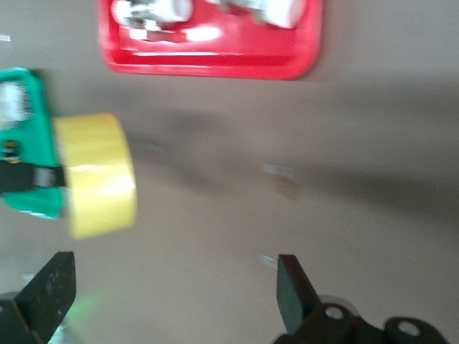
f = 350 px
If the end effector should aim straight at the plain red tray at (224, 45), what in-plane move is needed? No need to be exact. Just 4 cm right and 14 cm up.
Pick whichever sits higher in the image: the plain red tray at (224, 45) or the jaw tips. The plain red tray at (224, 45) is higher in the image.
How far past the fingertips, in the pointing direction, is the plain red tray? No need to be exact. Estimated 28 cm.
